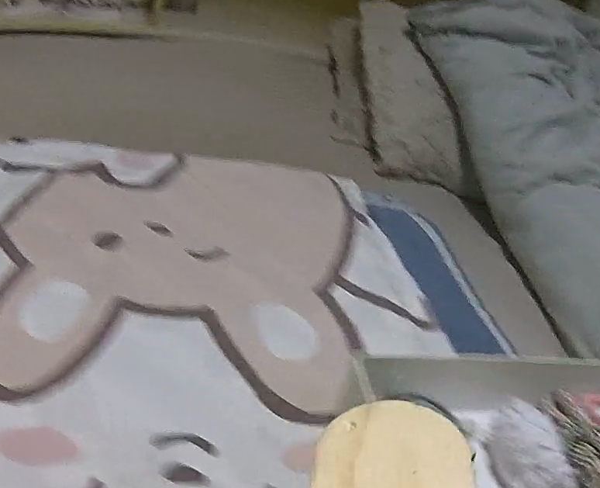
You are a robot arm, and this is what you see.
Question: Is the cartoon-bear printed blanket at (8, 329) nearer to the point the photo was taken from than the surface at (298, 70)?
Answer: yes

Question: Depth of the shallow white open tray at (474, 371) from the viewer?
Answer: Seen from the camera, the shallow white open tray at (474, 371) lies at a depth of 372 mm.

Question: How far does the camera sit from the grey fluffy pompom at (525, 458)?
Answer: The camera is separated from the grey fluffy pompom at (525, 458) by 310 mm.

Question: What's the camera's distance to the surface at (417, 457)?
Answer: In camera coordinates, the surface at (417, 457) has a depth of 126 mm.

